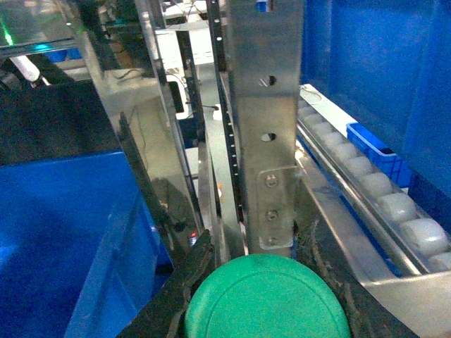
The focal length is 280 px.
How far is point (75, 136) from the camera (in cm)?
43.7
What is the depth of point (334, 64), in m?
0.40
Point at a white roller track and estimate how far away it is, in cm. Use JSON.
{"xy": [380, 191], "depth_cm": 31.3}
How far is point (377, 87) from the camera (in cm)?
30.7
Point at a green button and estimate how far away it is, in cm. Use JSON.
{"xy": [267, 299], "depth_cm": 6.9}
